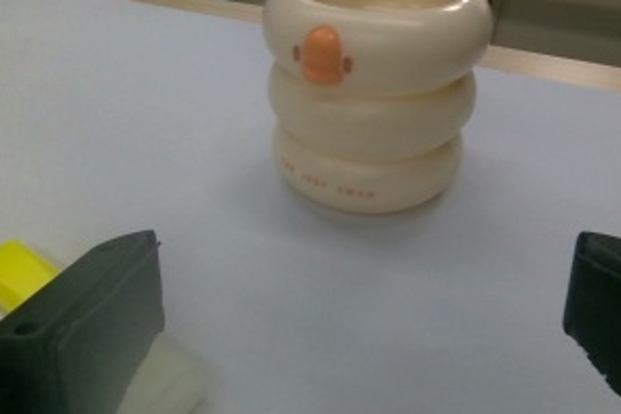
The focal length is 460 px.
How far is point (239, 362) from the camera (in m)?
0.174
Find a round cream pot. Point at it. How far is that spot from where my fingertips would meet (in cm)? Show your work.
Where the fingertips would meet: at (356, 245), depth ≈ 11.2 cm
Round cream pot: at (379, 30), depth ≈ 17.5 cm
Forward = object depth - fingertip depth = 17.5 - 11.2 = 6.3 cm
Right of the fingertips ≈ 1.4 cm
Down from the fingertips ≈ -7.8 cm
Straight-line distance = √(forward² + right² + down²) = √(6.3² + 1.4² + (-7.8)²) = 10.1 cm
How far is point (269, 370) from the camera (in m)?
0.172
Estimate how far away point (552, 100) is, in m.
0.326
